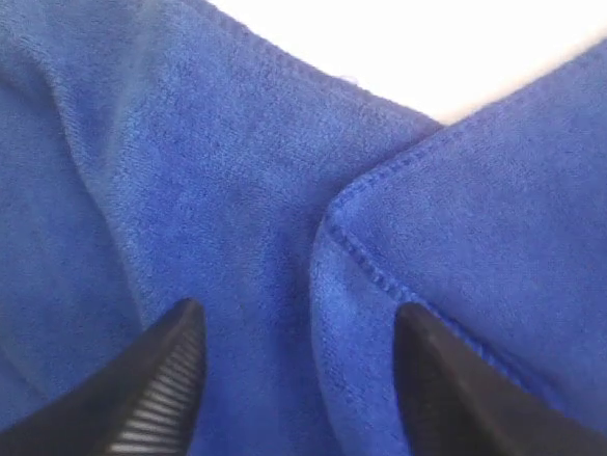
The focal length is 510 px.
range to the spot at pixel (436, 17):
180mm.
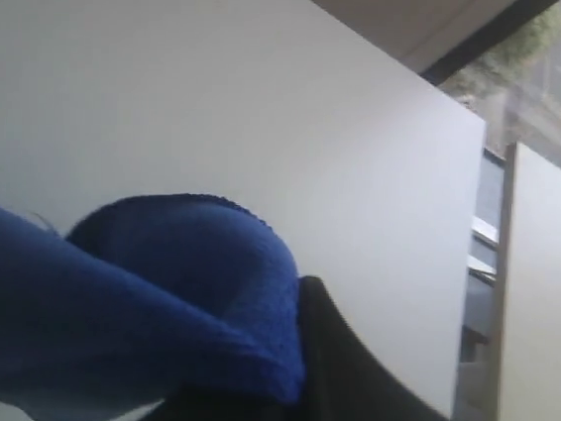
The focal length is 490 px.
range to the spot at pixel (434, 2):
973mm.
